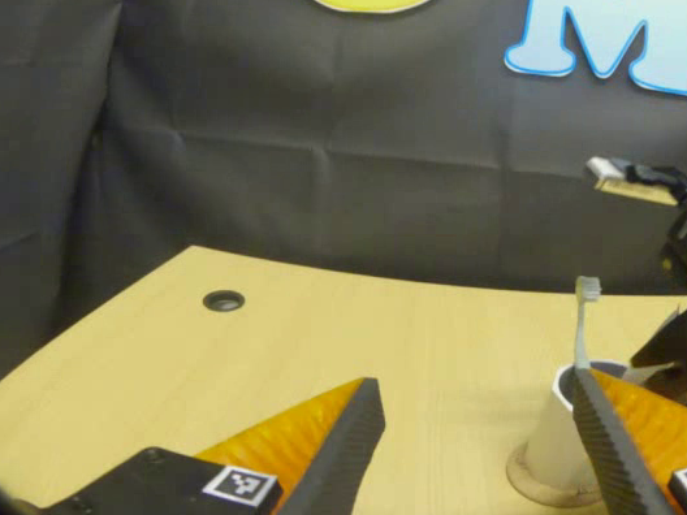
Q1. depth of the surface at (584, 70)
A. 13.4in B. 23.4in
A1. B.

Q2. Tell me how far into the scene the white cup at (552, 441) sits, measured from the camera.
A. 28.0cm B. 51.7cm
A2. A.

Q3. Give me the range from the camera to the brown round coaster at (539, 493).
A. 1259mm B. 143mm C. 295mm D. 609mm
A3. C.

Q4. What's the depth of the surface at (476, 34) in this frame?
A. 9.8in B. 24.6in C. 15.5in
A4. B.

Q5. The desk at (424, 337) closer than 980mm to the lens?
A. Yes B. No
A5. A.

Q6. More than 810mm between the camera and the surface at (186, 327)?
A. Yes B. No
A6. B.

